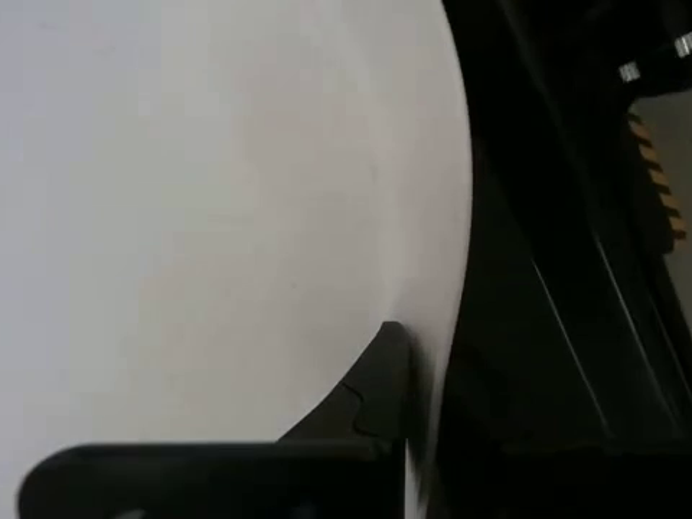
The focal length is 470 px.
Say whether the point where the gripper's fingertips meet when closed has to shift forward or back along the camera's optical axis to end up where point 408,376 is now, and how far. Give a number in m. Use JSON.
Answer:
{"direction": "back", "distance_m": 0.028}

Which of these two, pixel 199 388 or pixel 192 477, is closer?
pixel 192 477

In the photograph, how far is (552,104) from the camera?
13.0 cm

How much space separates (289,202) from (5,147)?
0.075 meters

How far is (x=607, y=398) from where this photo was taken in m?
0.158

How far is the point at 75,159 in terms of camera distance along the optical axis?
127 millimetres

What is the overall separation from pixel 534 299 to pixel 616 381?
1.73 inches

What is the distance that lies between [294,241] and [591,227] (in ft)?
0.295

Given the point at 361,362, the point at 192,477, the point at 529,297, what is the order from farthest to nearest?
the point at 529,297 → the point at 361,362 → the point at 192,477

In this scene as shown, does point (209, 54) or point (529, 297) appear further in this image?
point (529, 297)

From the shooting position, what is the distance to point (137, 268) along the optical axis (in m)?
0.129

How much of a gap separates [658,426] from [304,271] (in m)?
0.138

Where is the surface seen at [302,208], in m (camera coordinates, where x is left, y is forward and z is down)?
(0.011, 0.123, -0.013)

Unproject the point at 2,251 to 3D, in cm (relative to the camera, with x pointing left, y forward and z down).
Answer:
(9.1, 12.8, -0.2)

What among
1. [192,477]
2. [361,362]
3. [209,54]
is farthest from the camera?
[209,54]

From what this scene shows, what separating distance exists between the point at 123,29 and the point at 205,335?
0.266ft

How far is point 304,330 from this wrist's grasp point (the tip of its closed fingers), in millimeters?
33

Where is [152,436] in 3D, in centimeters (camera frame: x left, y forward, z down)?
(5.3, 13.0, 4.8)

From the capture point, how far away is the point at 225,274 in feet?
0.423

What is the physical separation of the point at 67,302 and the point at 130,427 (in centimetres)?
3.8

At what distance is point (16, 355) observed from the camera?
0.129 metres

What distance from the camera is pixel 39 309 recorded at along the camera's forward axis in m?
0.129

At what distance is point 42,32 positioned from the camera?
0.121 m

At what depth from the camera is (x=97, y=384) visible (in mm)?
130

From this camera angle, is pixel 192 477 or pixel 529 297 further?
pixel 529 297

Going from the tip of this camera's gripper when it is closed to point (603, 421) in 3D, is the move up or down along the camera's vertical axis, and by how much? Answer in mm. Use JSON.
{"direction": "down", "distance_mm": 38}

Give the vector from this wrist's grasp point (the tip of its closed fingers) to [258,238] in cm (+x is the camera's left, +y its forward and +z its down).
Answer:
(4.0, 1.8, -2.6)
